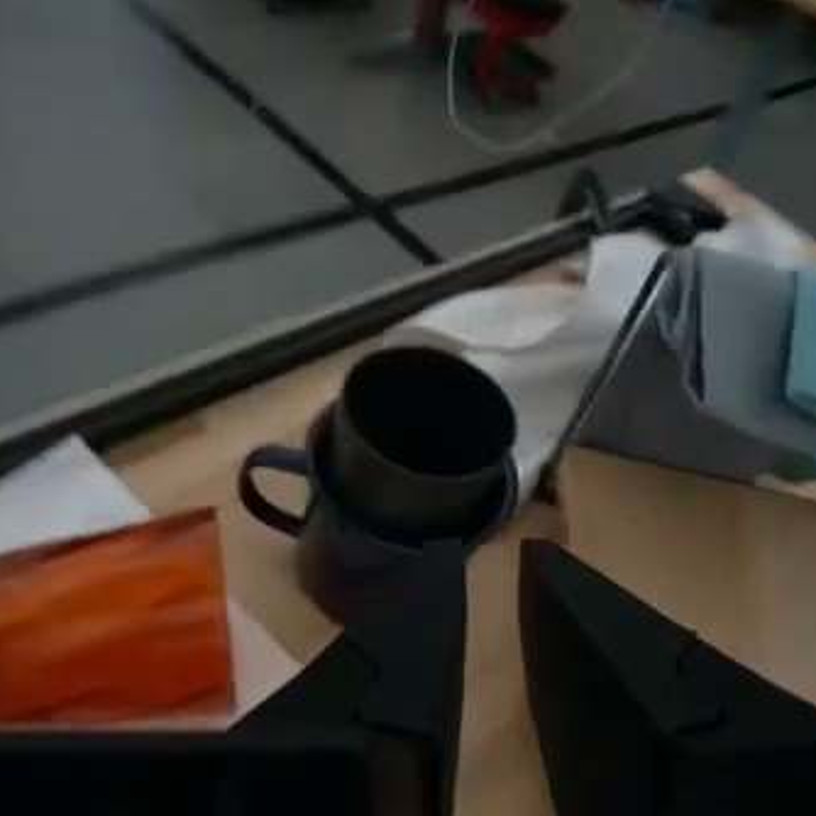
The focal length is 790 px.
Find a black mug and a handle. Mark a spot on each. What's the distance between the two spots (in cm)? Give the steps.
Black mug: pixel (426, 414), depth ≈ 37.5 cm
Handle: pixel (284, 460), depth ≈ 37.9 cm
Offset across the image ≈ 7.1 cm
Depth offset = 37.9 - 37.5 = 0.4 cm
Total distance = √(offset across the image² + depth offset²) = √(7.1² + 0.4²) = 7.1 cm
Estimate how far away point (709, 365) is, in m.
0.36
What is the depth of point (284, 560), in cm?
42.2
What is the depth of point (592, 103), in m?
3.46
